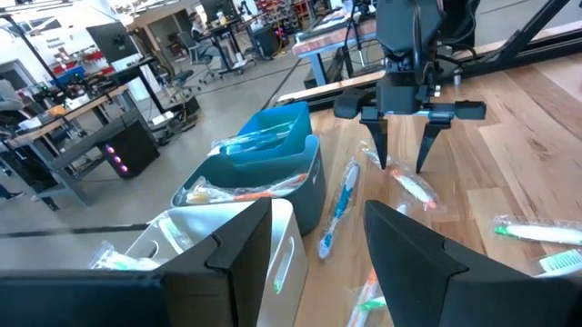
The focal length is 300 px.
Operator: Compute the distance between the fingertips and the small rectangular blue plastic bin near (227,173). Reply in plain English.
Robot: 40.9 cm in a straight line.
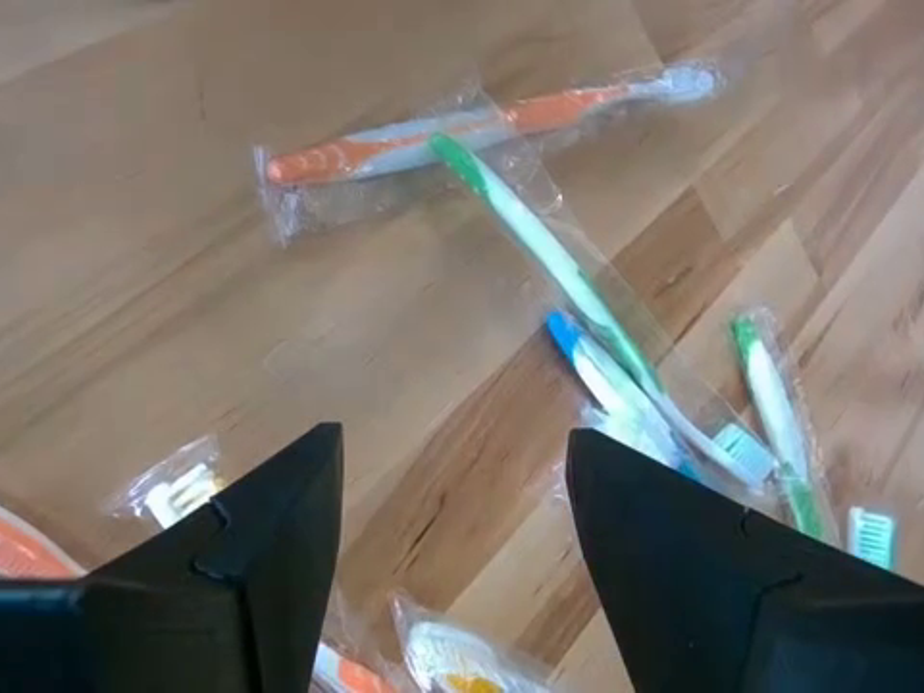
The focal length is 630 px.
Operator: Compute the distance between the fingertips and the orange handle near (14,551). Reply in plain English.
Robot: 9.7 cm in a straight line.
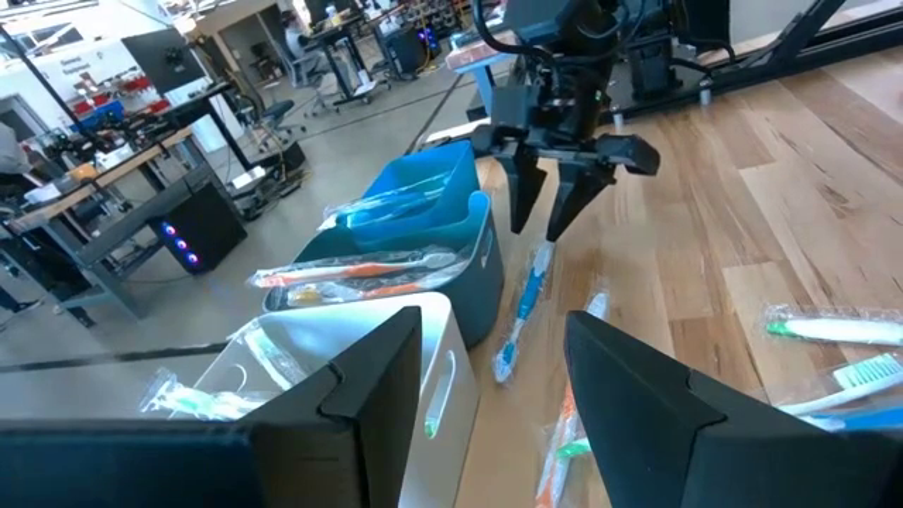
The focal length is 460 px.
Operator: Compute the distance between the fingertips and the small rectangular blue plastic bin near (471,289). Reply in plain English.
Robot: 24.1 cm in a straight line.
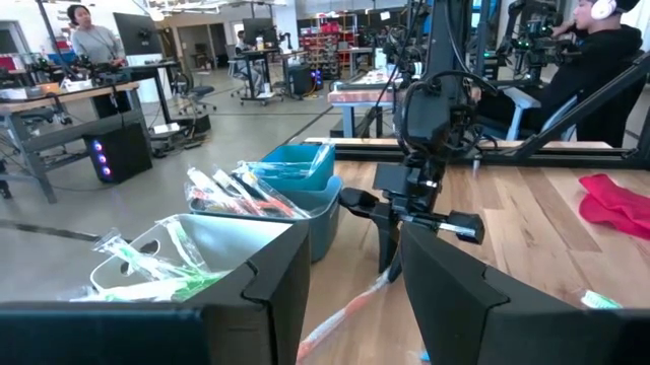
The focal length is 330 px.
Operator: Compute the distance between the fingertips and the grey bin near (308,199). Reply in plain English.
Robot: 42.3 cm in a straight line.
